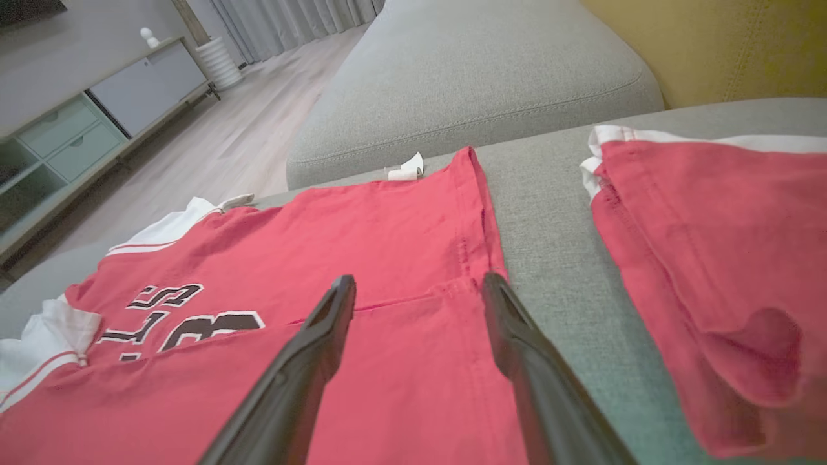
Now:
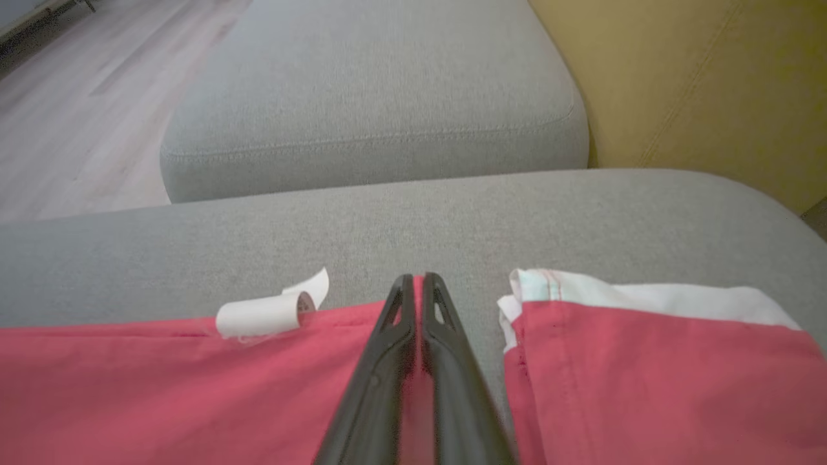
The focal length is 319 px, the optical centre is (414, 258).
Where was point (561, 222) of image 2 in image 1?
hidden
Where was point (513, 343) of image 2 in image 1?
[597, 189]
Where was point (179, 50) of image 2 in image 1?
[284, 117]
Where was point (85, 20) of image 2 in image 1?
[213, 107]
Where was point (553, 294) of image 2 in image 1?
[627, 136]
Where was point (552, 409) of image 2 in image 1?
[635, 196]
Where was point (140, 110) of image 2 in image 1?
[257, 164]
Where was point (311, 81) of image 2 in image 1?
[400, 93]
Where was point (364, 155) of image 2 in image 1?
[448, 140]
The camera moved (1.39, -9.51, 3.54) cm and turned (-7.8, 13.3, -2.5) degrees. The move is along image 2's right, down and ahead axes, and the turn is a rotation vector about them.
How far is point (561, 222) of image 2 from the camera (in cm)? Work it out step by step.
Same point in image 1: hidden, so can't triangulate
Estimated depth ≈ 22.6 cm
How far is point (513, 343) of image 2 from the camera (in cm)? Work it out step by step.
Same point in image 1: (597, 189)
Lens distortion: small
With the camera's turn undone = (597, 189) rotated by (7.8, -13.3, 2.5) degrees = (517, 157)
Parallax in y = 157 - 343 = -186 px
Pixels from centre = 157 - 258 = -101 px
Depth = (focal length * move down - pixels from centre * move ahead) / parallax = (319 * (-9.51) - (-101) * 3.54) / (-186) = (-3033.69 - (-357.54)) / (-186) = -2676.15 / (-186) = 14.4 cm
